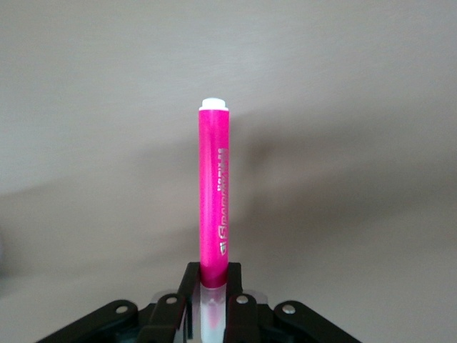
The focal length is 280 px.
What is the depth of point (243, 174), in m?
0.202
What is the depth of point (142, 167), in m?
0.202
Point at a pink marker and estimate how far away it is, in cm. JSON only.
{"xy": [213, 113], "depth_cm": 13.1}
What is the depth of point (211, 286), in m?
0.145
